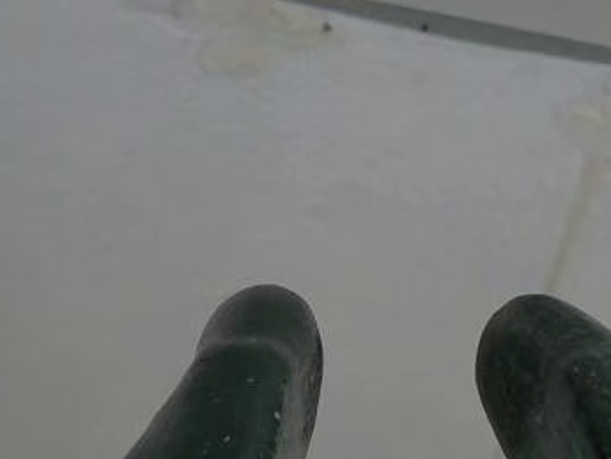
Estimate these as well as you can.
Q: The surface at (606, 192) is how far from the camera?
A: 43.9 cm
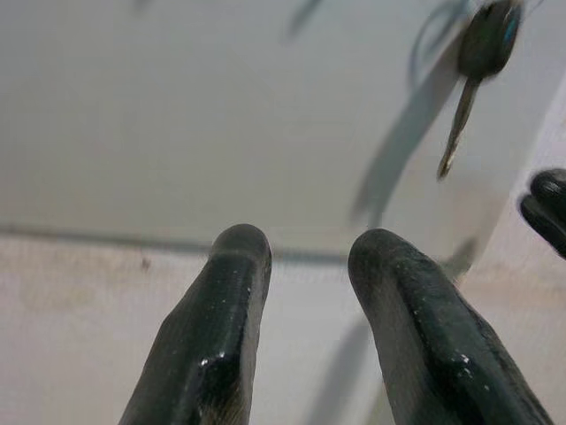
Q: The surface at (498, 177) is how far from the camera?
A: 20.3 cm
